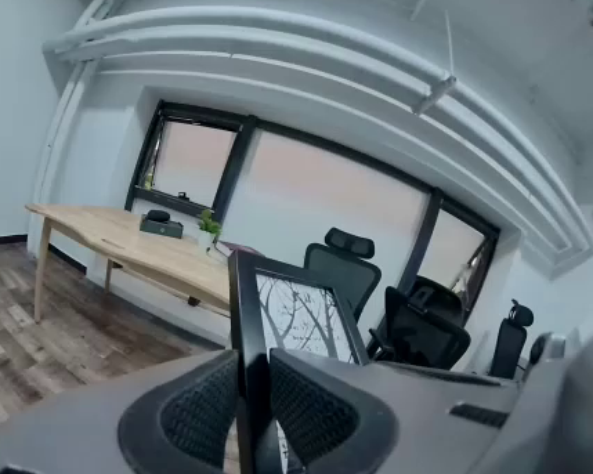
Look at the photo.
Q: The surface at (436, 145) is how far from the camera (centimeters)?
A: 137
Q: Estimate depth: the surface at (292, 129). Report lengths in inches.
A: 63
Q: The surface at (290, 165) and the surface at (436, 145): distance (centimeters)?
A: 110
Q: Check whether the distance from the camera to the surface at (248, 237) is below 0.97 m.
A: Nope
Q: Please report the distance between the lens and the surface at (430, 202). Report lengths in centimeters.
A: 173
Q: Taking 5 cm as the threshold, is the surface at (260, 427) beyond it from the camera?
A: Yep
